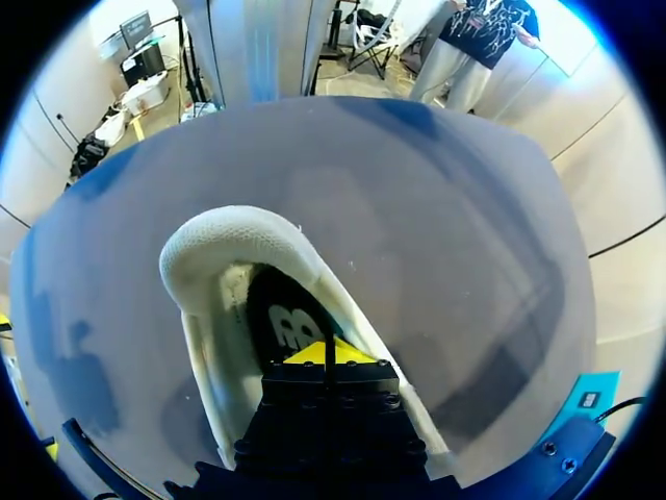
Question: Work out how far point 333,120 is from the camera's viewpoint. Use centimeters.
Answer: 22.3 centimetres

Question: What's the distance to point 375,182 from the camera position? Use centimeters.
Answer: 20.5 centimetres

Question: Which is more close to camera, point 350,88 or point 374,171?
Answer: point 374,171

